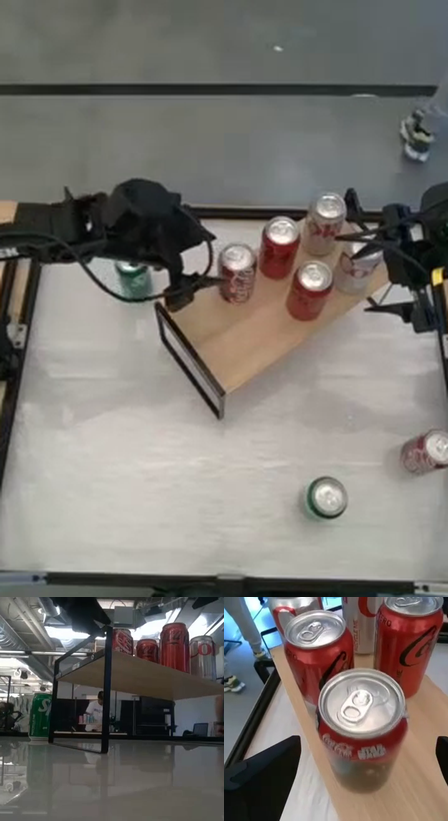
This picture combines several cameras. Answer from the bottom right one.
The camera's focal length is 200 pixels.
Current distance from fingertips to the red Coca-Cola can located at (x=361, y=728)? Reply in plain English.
Straight-line range from the fingertips to the red Coca-Cola can located at (x=361, y=728): 0.012 m.
